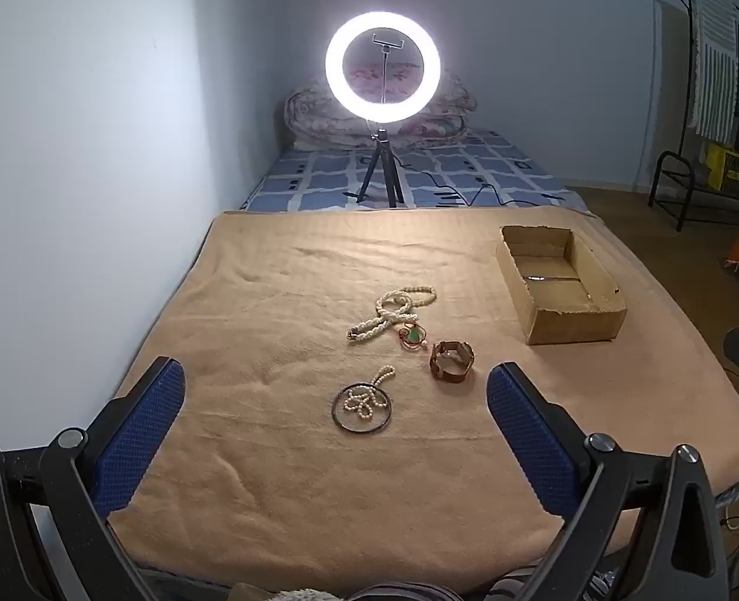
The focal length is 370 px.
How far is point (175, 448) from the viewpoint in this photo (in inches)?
14.41

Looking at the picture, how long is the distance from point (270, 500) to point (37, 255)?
0.37 m

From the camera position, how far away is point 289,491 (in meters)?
0.34

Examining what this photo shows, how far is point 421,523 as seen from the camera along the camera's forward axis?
0.32 m

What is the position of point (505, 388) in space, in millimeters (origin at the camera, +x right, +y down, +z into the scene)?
(42, 27, 104)

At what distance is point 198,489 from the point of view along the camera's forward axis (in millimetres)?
331

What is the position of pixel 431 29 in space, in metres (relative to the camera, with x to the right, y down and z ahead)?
(0.347, -1.304, 1.419)

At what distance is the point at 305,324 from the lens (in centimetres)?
54.5

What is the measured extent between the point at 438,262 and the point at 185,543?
60.0 cm

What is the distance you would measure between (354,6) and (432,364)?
5.616 ft

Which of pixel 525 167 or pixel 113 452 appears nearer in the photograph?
pixel 113 452

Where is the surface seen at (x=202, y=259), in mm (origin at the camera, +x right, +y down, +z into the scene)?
(-331, -76, 673)

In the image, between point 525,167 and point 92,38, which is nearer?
point 92,38

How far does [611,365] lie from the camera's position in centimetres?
45.6

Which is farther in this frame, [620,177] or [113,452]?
[620,177]

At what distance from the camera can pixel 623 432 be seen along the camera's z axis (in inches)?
14.45

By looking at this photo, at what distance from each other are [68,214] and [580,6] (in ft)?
7.67

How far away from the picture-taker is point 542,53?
4.799ft

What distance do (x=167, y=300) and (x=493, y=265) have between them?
0.61 meters

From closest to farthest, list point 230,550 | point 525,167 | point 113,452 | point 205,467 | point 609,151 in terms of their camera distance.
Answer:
1. point 113,452
2. point 230,550
3. point 205,467
4. point 525,167
5. point 609,151

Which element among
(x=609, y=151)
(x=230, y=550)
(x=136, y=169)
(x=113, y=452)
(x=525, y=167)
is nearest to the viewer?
(x=113, y=452)

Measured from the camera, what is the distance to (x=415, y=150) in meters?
1.32

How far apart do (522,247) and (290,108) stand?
3.270ft
